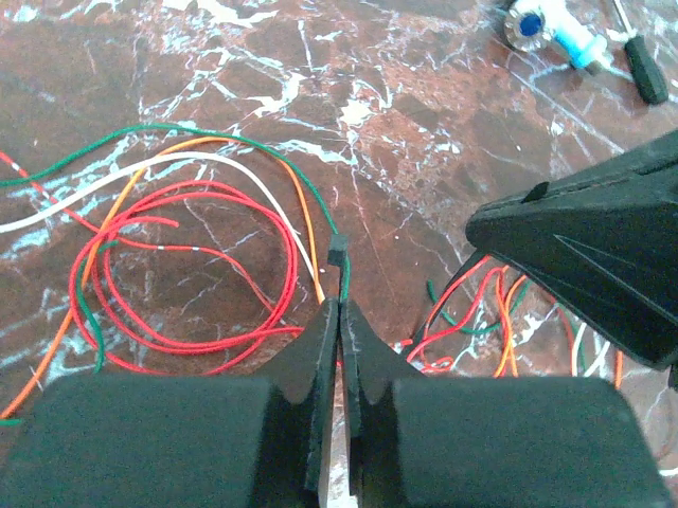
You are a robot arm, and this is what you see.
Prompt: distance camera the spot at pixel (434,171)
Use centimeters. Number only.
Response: 25.1

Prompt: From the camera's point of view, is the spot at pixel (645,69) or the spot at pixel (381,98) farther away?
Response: spot at pixel (645,69)

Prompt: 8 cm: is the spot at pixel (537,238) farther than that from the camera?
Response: Yes.

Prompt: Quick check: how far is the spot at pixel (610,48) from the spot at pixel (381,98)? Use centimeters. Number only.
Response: 28.2

